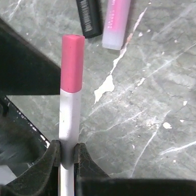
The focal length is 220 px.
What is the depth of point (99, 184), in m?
0.034
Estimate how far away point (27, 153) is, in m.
0.087
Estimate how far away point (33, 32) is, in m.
0.313
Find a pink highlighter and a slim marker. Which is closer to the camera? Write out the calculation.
Pink highlighter: at (117, 22), depth ≈ 21.9 cm
Slim marker: at (69, 121), depth ≈ 13.1 cm
Compare the depths: 13.1 < 21.9
Closer to the camera: slim marker
